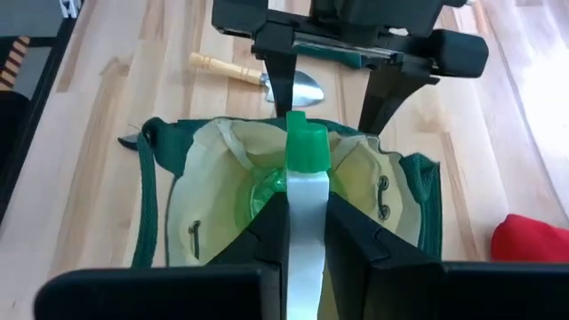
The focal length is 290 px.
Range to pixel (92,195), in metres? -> Pixel (92,195) sits about 0.316 metres away.
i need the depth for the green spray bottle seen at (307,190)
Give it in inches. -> Approximately 3.8 inches.
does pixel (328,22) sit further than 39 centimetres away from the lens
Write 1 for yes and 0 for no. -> 0
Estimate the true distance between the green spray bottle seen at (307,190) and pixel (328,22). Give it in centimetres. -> About 13.8 centimetres, straight-line.
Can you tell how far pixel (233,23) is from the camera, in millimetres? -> 173 millimetres.
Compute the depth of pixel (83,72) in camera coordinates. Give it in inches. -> I'd say 14.9 inches.
